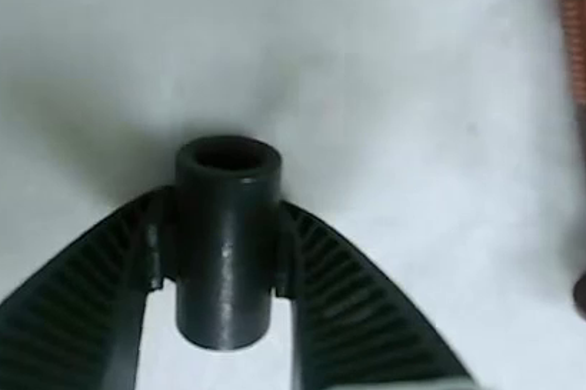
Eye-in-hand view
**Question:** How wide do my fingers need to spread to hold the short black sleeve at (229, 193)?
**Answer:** about 0.019 m

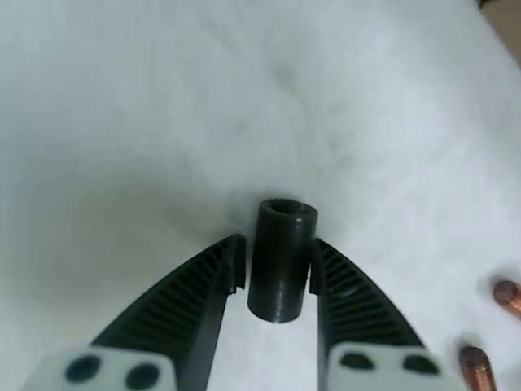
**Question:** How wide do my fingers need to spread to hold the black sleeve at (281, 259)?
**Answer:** about 0.019 m

